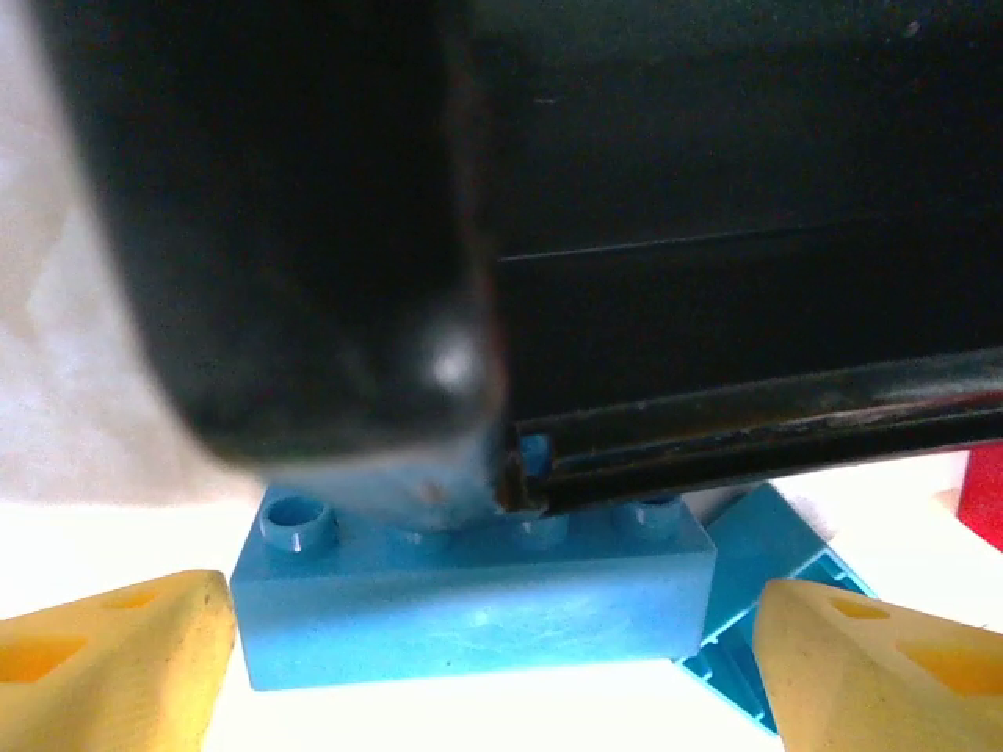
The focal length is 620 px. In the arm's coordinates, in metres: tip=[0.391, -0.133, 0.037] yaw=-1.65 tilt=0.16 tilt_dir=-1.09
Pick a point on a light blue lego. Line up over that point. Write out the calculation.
Light blue lego: pixel (347, 599)
Going straight down, the gripper lands at: (496, 606)
Gap right in the picture ≈ -0.021 m
Gap up in the picture ≈ 0.011 m
Picture right, in the arm's axes = (cos(yaw), sin(yaw)) = (cos(-1.65), sin(-1.65)) = (-0.079, -0.997)
Picture up, in the arm's axes = (-sin(yaw), cos(yaw)) = (0.997, -0.079)
Move = gap right * picture right + gap up * picture up = -0.021 * (-0.079, -0.997) + 0.011 * (0.997, -0.079) = (0.013, 0.020) m
Goal = tip + move = (0.391, -0.133) + (0.013, 0.020) = (0.404, -0.113) m
Distance to move = sqrt(0.013^2 + 0.020^2) = 0.024 m
Already lined up (within 0.02 m)? 0.024 >= 0.02, so no
